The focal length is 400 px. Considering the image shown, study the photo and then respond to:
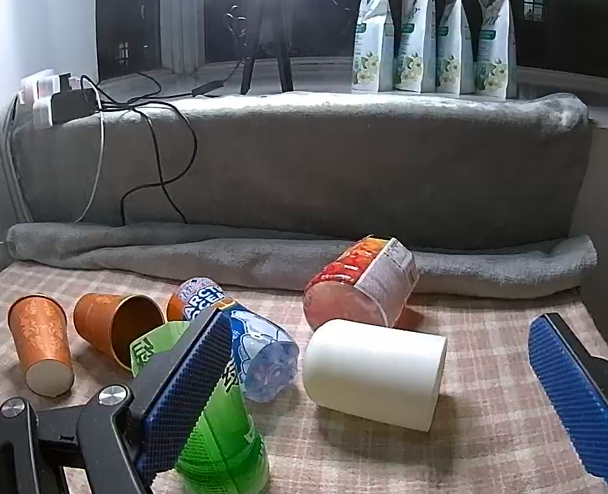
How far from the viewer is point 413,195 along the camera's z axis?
422 millimetres

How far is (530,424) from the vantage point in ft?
0.817

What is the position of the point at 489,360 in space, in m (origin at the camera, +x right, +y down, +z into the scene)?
(0.162, 0.107, 0.320)

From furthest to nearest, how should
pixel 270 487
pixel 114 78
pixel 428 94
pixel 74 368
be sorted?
1. pixel 114 78
2. pixel 428 94
3. pixel 74 368
4. pixel 270 487

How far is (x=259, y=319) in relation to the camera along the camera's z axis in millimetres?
314

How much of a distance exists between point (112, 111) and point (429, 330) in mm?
471

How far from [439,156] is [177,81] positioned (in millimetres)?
901

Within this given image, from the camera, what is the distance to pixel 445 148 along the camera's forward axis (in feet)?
1.275

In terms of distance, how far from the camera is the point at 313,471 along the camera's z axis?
250 millimetres

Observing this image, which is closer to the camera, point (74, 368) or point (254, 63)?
point (74, 368)

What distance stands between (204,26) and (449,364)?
1214mm

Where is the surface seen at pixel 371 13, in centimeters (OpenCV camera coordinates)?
(8.4, -32.7, 48.1)

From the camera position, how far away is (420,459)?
0.246 meters

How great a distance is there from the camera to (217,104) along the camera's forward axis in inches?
17.11

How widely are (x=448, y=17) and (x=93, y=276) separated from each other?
2.010 feet

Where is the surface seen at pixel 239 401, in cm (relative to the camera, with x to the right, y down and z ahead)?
(-4.0, 9.0, 21.9)

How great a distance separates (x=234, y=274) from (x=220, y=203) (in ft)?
0.292

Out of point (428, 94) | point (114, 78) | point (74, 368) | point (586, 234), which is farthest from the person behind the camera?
point (114, 78)

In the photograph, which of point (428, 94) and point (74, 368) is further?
point (428, 94)

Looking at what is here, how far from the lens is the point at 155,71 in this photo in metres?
1.072

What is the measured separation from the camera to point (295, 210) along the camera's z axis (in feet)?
1.505

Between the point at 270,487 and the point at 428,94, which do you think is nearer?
the point at 270,487

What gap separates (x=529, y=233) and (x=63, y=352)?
0.518 meters
